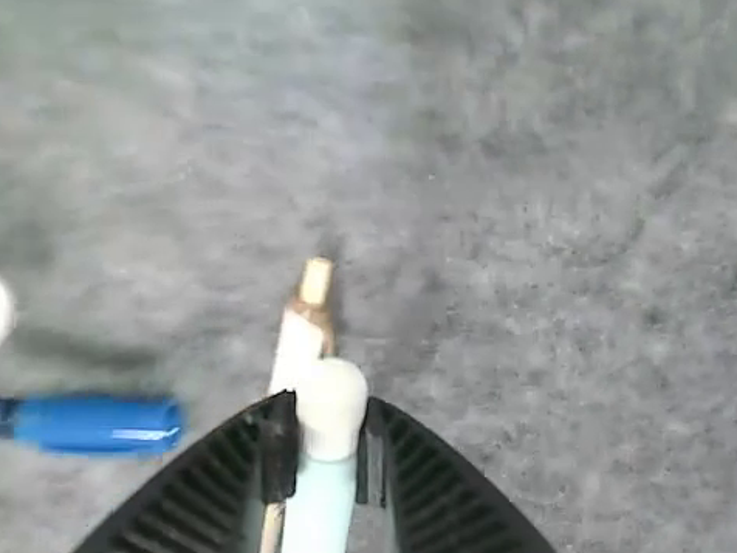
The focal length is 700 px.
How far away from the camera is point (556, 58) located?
0.476 feet

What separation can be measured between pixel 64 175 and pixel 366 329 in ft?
0.26

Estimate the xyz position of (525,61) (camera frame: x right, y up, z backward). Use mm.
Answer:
(32, 44, -146)

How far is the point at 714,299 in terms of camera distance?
0.17m

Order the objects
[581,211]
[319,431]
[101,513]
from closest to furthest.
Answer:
1. [319,431]
2. [581,211]
3. [101,513]

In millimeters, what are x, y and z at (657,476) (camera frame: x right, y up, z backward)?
(77, -54, -185)

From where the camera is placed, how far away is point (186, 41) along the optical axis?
14.7 centimetres

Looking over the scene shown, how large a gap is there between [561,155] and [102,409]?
0.416 feet

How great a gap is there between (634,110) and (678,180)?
0.063 ft

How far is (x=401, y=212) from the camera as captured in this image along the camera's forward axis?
0.16 metres

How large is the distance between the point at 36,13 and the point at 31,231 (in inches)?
1.93

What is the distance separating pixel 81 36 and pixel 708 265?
0.15 meters

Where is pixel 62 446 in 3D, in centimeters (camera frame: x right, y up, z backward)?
(-7.7, -4.3, -17.7)

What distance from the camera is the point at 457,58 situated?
0.479ft

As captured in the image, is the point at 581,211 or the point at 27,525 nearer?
the point at 581,211

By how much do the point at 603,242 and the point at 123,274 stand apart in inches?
4.48

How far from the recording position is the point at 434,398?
0.588 feet

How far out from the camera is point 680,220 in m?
0.16

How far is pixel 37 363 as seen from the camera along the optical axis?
18.1 centimetres

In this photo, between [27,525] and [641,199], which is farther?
[27,525]

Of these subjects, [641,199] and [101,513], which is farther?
[101,513]

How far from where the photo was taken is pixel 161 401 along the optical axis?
179 mm

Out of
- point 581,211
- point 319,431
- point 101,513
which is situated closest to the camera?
point 319,431
